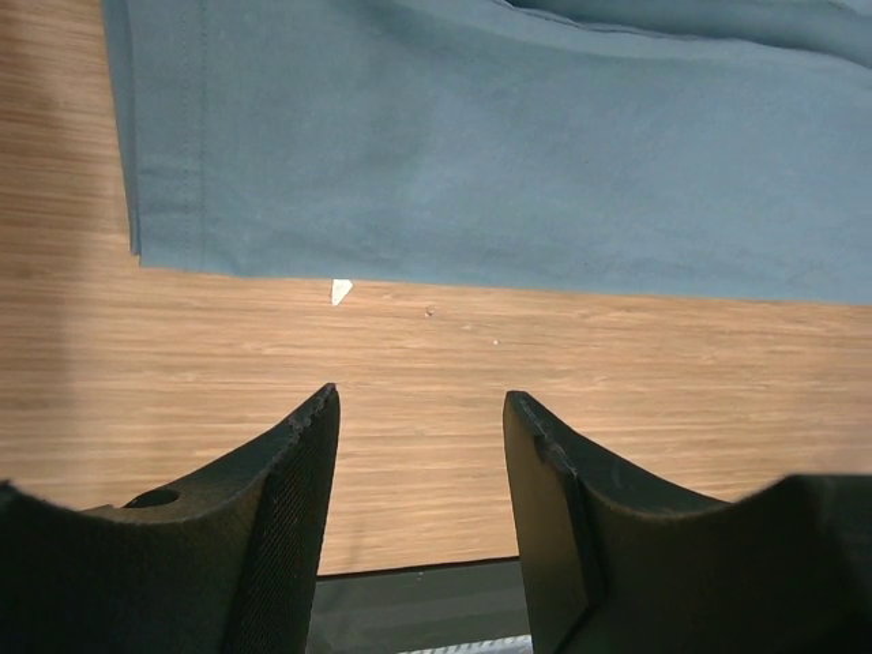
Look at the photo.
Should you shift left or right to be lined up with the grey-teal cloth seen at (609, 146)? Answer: Right.
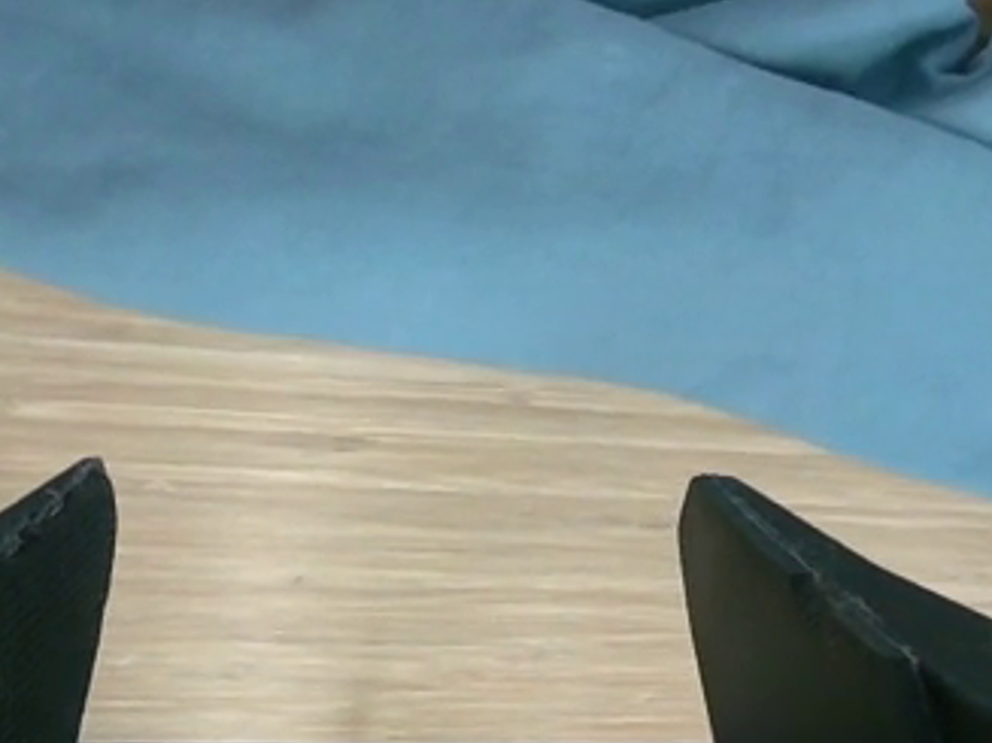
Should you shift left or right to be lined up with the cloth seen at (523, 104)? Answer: Right.
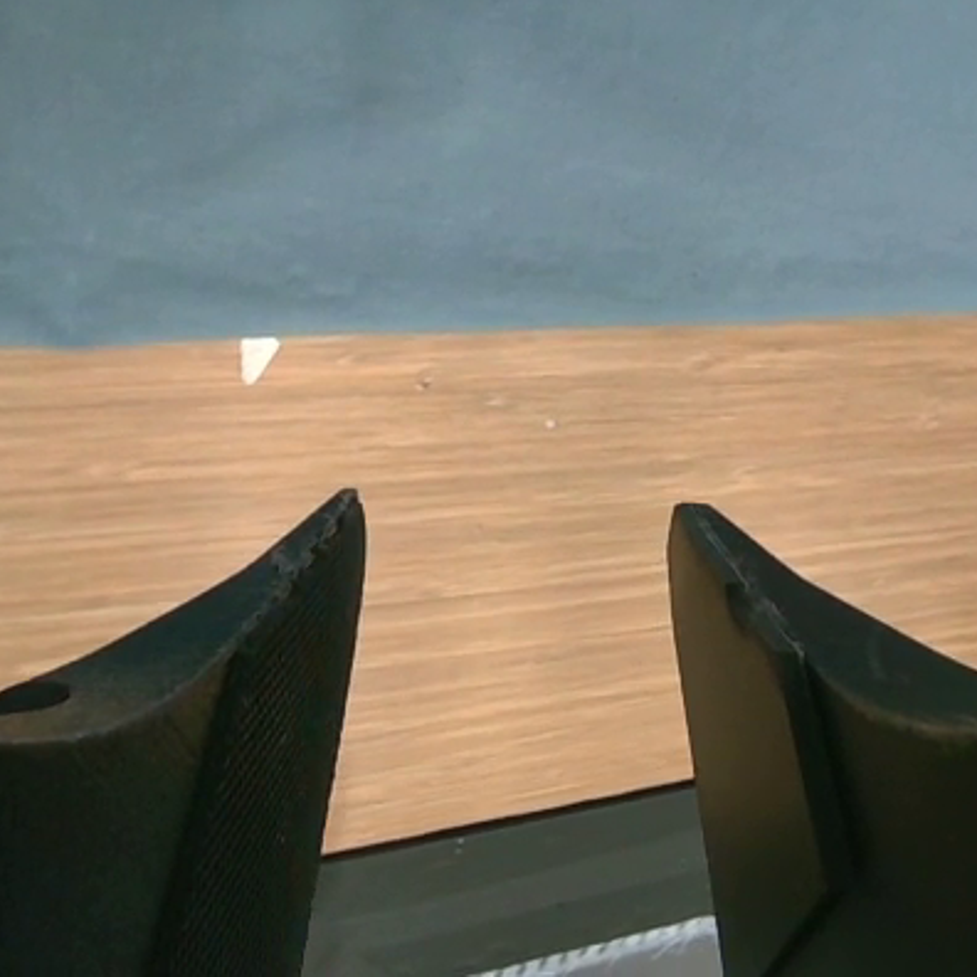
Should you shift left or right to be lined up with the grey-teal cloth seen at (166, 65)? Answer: Left.
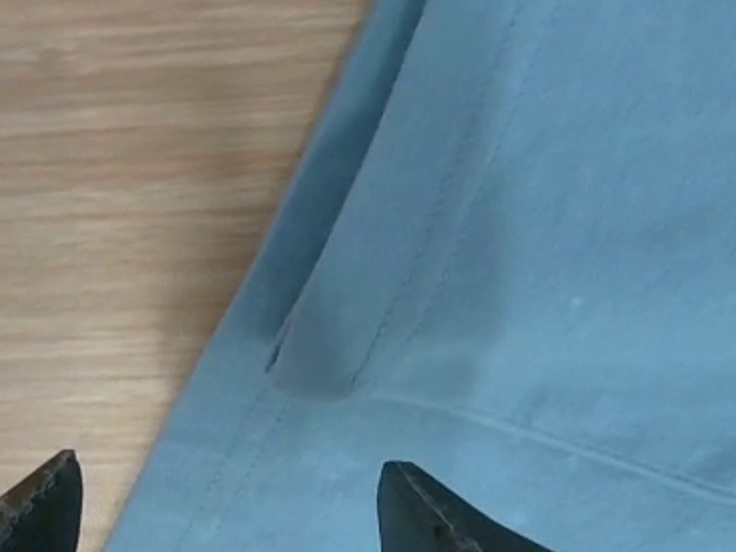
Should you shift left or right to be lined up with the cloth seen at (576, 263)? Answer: Right.
